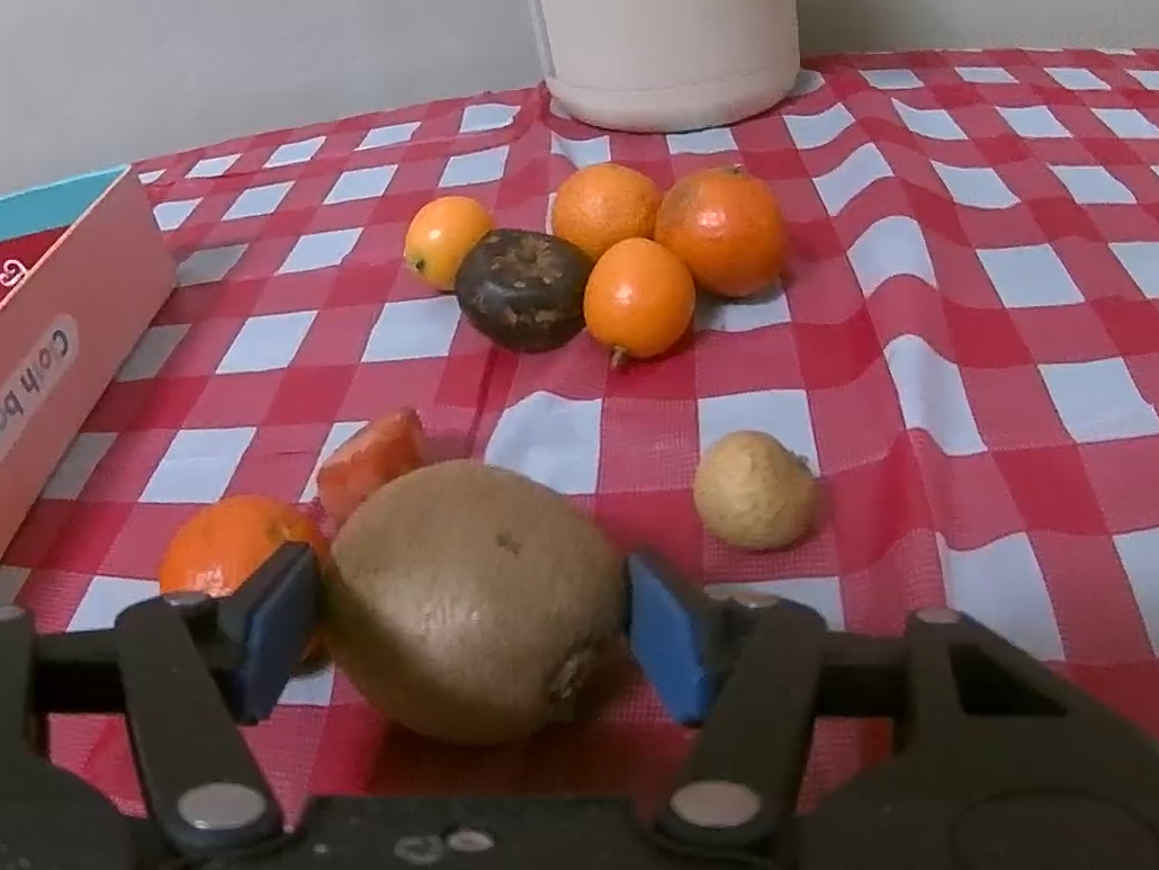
Which way would a fan aimed from the brown kiwi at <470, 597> at the small tan fruit at <752, 490> push the air, left or right as seen by the camera? right
If an ultrasonic sensor beside the lens pinged both, which echo would return last: the small tan fruit at <752, 490> or the dark round fruit at <521, 287>? the dark round fruit
From the camera's view, which way should the small tan fruit at <752, 490> be slid if it is meant to get closer to the dark round fruit at <521, 287> sideways: right or left? left
Moving straight at a fixed speed, which of the brown kiwi or the dark round fruit at <521, 287> would take the camera more seconds to touch? the dark round fruit
